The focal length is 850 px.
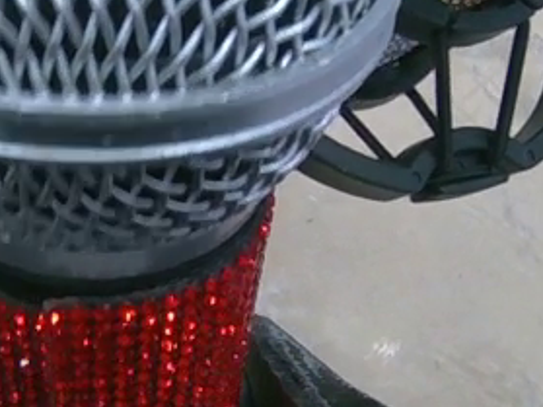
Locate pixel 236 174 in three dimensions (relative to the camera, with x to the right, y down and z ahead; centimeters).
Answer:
(-0.3, -0.2, 7.2)

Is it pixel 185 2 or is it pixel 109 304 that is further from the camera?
pixel 109 304

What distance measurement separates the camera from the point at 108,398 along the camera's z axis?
0.094 m

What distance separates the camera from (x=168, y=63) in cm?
6.4

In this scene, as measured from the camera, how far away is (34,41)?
0.200ft

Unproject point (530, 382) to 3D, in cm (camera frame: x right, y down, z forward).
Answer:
(12.8, 9.1, 45.5)

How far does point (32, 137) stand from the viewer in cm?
6.3

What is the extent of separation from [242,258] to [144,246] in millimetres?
16

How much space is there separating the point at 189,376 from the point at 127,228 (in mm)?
29

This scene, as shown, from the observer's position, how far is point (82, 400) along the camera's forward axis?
9.4cm

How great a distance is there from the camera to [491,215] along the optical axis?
1.563 feet

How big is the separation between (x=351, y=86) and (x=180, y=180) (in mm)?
16

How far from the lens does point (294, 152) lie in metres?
0.077

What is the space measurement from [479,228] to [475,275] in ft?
0.084

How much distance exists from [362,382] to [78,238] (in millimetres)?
375

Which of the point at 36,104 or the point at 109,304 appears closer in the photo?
the point at 36,104

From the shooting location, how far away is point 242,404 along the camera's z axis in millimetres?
125

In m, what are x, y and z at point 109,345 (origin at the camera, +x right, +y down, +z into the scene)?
(-0.017, 0.015, 0.089)

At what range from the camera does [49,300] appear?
8.3cm

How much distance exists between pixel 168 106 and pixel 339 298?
0.386m
